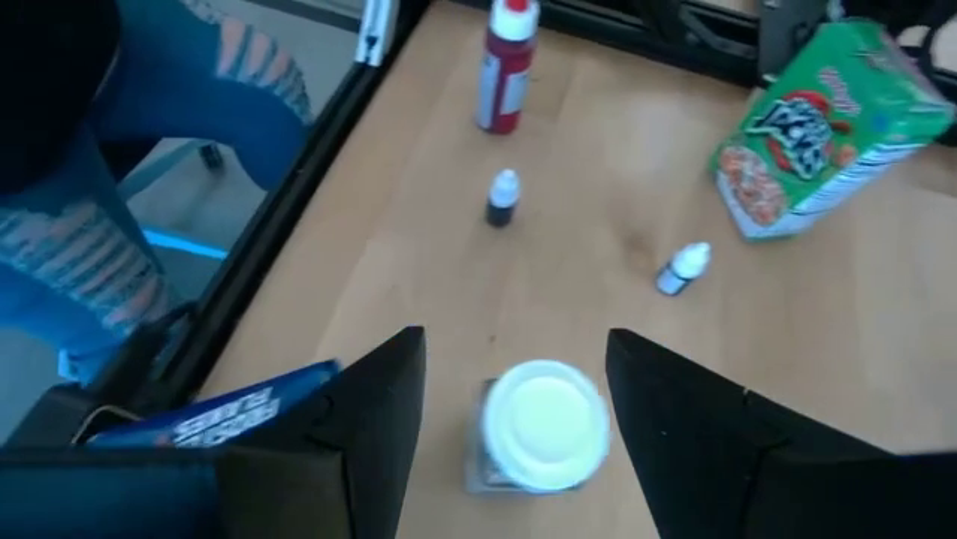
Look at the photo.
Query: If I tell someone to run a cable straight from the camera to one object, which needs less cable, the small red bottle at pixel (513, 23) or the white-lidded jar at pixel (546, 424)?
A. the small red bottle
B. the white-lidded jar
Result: B
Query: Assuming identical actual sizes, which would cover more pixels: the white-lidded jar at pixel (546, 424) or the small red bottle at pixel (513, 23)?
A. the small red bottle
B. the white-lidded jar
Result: B
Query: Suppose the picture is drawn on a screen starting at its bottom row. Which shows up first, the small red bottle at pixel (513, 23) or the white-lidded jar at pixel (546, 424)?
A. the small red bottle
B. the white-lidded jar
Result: B
